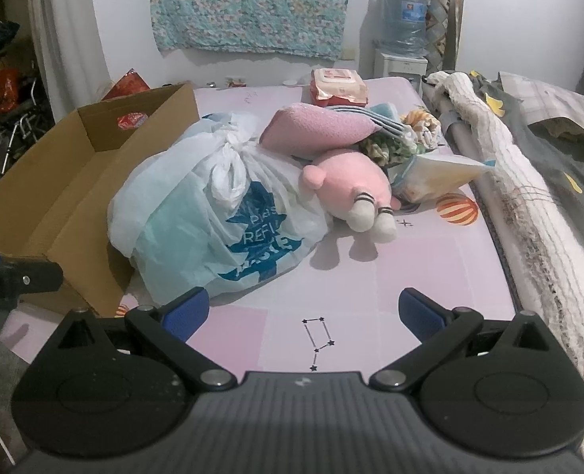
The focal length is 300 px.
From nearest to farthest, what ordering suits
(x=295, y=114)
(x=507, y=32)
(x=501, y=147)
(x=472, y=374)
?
(x=472, y=374) → (x=295, y=114) → (x=501, y=147) → (x=507, y=32)

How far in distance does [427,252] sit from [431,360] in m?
0.331

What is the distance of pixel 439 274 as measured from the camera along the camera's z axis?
333 mm

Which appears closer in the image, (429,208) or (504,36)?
(429,208)

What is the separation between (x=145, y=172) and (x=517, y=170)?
1.694 ft

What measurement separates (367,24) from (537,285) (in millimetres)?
1656

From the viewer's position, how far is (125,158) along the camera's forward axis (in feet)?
0.973

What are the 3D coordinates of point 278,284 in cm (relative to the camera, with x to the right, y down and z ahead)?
(-1.5, 5.5, 34.2)

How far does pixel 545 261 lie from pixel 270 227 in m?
0.340

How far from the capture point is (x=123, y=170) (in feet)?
0.969

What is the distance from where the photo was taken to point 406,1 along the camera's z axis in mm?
1066

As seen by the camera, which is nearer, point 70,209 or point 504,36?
point 70,209

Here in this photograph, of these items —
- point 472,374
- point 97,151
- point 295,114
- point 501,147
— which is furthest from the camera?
point 97,151

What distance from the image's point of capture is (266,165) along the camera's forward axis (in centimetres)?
29.7

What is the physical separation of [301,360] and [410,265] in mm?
178

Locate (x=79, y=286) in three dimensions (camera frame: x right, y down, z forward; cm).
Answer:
(-20.6, 4.8, 23.1)

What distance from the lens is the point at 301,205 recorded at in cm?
30.5

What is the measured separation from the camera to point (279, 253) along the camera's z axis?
0.977 ft

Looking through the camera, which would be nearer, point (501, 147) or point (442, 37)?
point (501, 147)

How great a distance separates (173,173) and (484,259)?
1.261 ft

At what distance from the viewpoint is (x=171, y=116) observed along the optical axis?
1.311 ft

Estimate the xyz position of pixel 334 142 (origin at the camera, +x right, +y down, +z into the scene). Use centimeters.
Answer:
(4.6, -10.4, 31.5)

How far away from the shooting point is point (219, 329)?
30.3cm
